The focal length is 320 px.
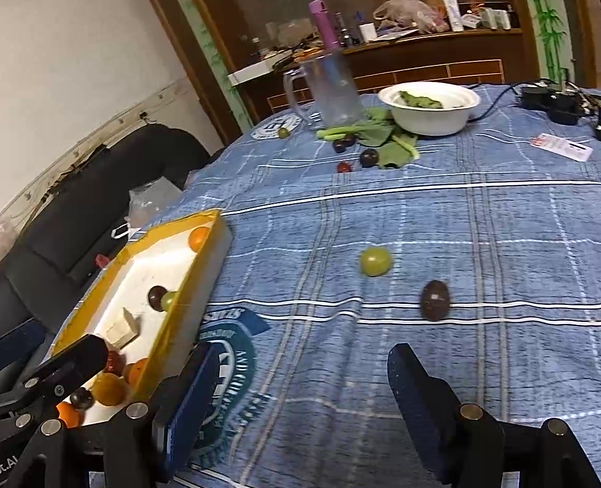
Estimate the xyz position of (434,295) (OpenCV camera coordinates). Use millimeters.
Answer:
(91, 34, 200)

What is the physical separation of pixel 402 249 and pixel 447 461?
22.4 centimetres

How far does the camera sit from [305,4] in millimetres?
1096

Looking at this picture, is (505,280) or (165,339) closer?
(505,280)

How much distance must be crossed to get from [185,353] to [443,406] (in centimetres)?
23.5

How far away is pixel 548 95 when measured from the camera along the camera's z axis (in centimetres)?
34.1

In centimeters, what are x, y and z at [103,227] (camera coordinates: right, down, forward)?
(-73.3, -7.1, 101.7)

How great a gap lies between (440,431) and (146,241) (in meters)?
0.436

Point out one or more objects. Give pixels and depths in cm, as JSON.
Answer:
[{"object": "yellow-rimmed white tray", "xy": [204, 259], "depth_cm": 31.3}, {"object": "loose green grape", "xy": [375, 261], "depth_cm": 25.2}, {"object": "dark fruit", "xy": [435, 299], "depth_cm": 19.8}]

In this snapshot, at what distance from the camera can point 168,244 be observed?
1.341 ft

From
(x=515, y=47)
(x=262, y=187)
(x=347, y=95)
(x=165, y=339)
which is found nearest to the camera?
(x=165, y=339)

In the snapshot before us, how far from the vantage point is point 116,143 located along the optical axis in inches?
47.48

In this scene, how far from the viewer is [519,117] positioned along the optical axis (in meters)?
0.384

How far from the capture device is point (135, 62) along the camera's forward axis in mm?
1320

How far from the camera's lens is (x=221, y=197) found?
479 mm

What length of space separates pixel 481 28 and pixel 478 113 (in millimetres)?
725

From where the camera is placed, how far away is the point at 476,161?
12.89 inches

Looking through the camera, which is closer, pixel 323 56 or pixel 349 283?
pixel 349 283
